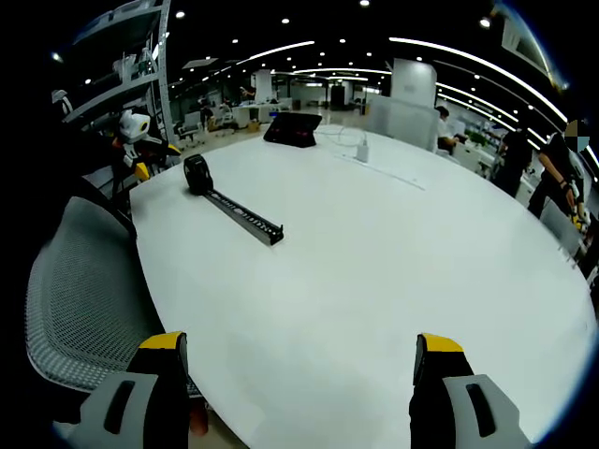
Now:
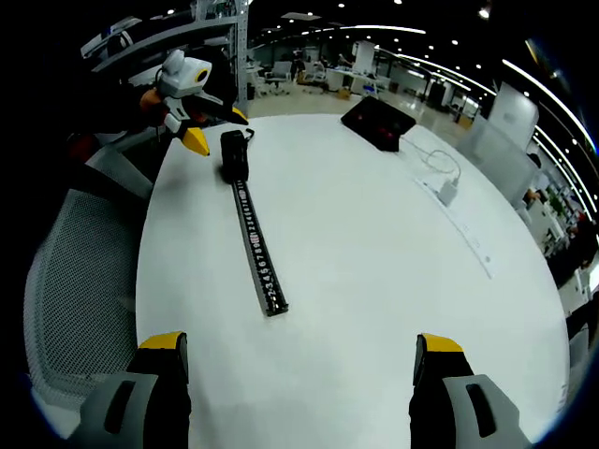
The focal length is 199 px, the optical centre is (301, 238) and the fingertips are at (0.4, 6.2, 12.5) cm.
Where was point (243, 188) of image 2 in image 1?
[214, 192]
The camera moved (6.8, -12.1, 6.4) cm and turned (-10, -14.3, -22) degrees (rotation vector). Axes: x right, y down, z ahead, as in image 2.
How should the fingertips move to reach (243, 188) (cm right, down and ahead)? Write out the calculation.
Match in image 1: (214, 192)
Lens distortion: too large to triangulate
Depth ≈ 32.3 cm
Right of the camera ≈ -9.9 cm
Down from the camera ≈ -8.6 cm
Offset = (right, down, depth) − fingertips = (-9.9, -8.6, 32.3) − (0.4, 6.2, 12.5) = (-10.3, -14.8, 19.8) cm
Between the fingers? no
